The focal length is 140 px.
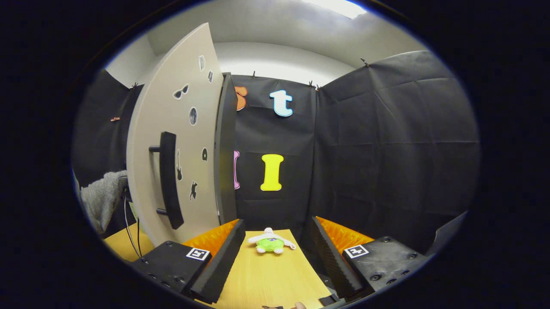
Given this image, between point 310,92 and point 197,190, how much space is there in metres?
1.12

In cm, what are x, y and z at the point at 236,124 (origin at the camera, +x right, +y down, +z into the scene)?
(-26.1, -25.1, 86.2)

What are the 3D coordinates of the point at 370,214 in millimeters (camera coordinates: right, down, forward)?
(482, 332, 529)

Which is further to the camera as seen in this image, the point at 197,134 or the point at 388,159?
the point at 388,159

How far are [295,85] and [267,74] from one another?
26.7 cm

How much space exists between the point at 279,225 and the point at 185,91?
1091 mm

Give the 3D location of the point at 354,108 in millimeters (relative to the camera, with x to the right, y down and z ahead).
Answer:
(464, -332, 676)

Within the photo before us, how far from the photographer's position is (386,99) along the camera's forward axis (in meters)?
0.47

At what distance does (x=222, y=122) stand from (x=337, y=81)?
0.88m

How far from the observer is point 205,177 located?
1.030 feet

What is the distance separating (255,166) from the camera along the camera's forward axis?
0.90 meters

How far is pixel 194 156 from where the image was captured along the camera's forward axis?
25.3cm

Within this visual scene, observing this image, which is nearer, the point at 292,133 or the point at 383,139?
the point at 383,139

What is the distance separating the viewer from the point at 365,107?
60.6 centimetres

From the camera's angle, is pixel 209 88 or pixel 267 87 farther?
pixel 267 87

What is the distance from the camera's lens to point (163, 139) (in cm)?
10.9

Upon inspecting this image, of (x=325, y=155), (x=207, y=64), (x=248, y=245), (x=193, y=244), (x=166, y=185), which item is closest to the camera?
(x=193, y=244)

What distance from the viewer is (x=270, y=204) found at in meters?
0.94

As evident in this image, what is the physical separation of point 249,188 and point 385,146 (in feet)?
2.81

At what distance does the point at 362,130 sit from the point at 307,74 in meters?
0.86

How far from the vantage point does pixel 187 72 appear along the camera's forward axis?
0.16 meters

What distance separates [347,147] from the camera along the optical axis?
2.383 ft

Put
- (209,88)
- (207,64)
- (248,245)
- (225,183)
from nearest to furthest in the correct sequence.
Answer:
(207,64), (209,88), (225,183), (248,245)
